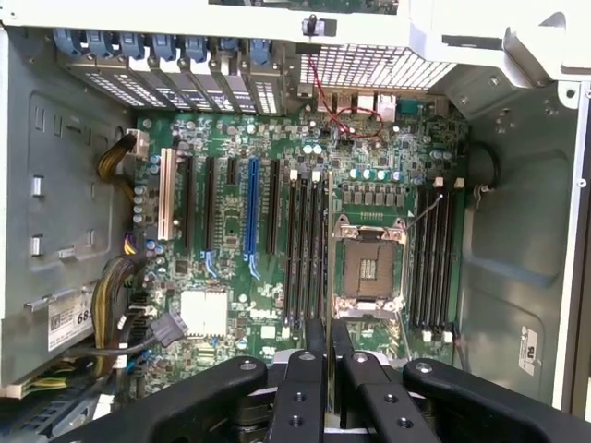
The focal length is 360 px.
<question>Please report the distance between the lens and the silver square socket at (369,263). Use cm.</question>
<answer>35.2</answer>
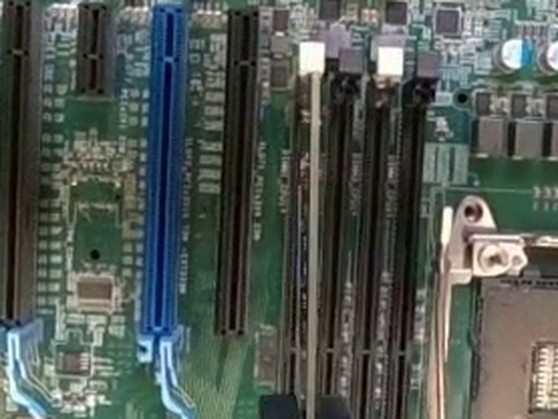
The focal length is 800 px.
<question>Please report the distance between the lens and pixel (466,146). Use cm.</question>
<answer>22.7</answer>
